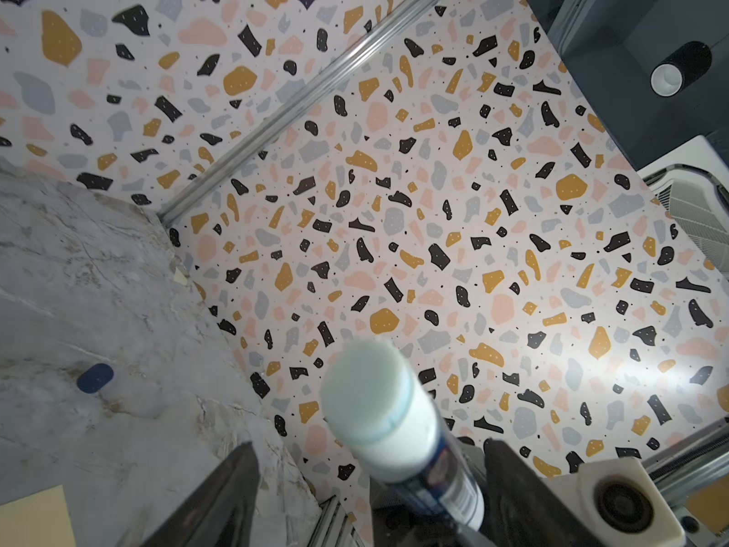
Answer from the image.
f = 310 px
The z-distance from the camera to the surface at (359, 332) is 27.5 inches.
The z-distance from the camera to the surface at (35, 78) is 17.1 inches.
The z-distance from the camera to the surface at (73, 175) is 22.2 inches.
The z-distance from the camera to the surface at (650, 214) is 25.5 inches.
The z-distance from the camera to the surface at (393, 309) is 27.2 inches.
The z-distance from the camera to the surface at (382, 466) is 2.7 inches.
Looking through the camera, the surface at (351, 502) is about 26.3 inches away.
